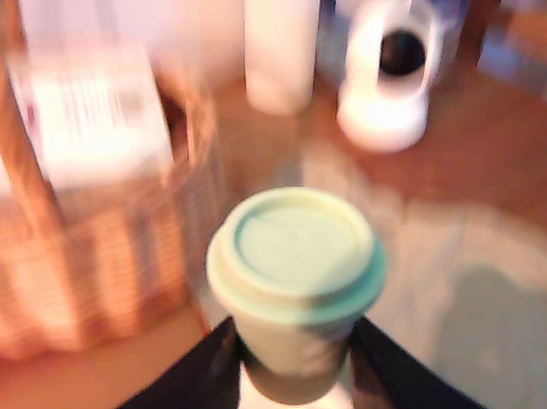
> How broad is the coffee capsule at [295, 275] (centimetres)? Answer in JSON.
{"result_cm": 3.2}
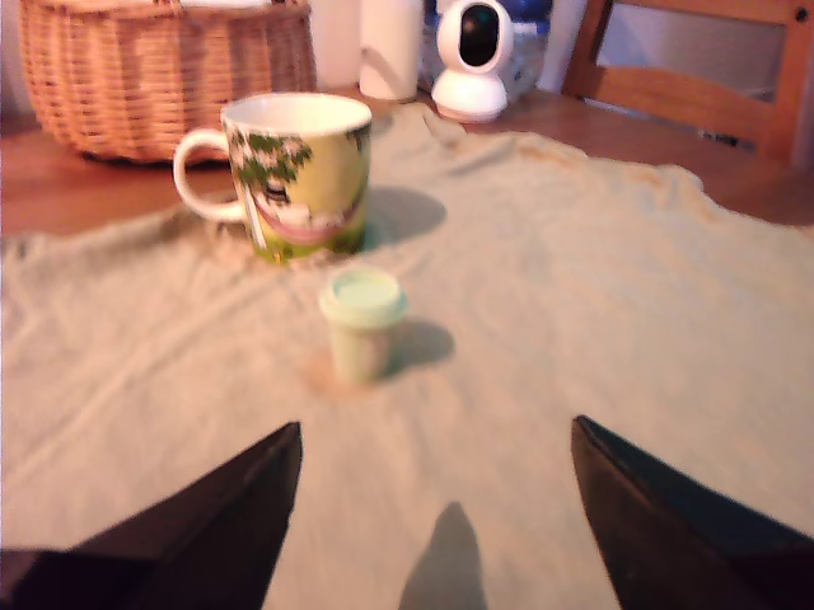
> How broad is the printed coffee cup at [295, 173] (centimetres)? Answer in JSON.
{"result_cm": 10.6}
